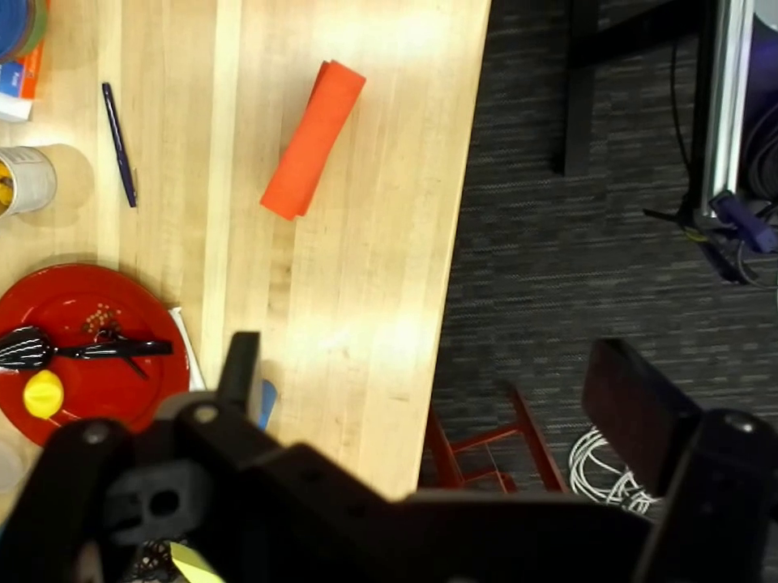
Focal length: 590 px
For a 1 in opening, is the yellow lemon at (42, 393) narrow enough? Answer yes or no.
no
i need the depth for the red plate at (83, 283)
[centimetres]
about 71.1 cm
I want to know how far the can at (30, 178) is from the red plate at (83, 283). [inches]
about 5.3 in
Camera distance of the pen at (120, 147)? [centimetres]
about 67.9 cm
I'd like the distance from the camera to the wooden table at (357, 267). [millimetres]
about 699 mm
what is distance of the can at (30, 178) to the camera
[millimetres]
about 650 mm
